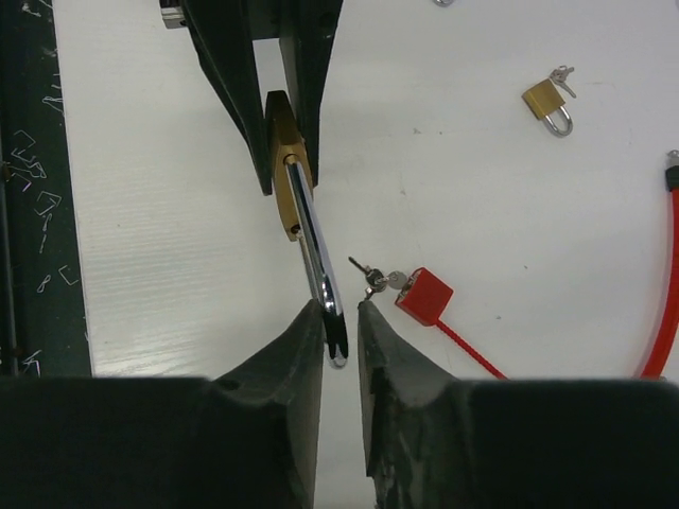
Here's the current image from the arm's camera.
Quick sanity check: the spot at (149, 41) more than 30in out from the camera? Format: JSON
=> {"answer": false}
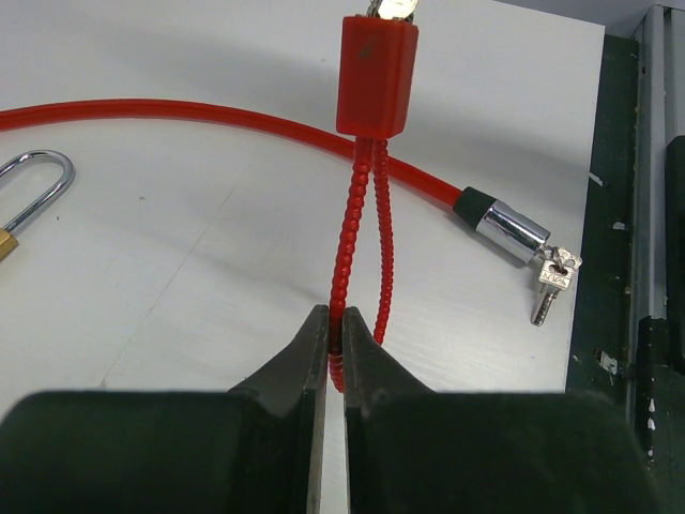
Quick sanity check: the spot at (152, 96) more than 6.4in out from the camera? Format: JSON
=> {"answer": true}
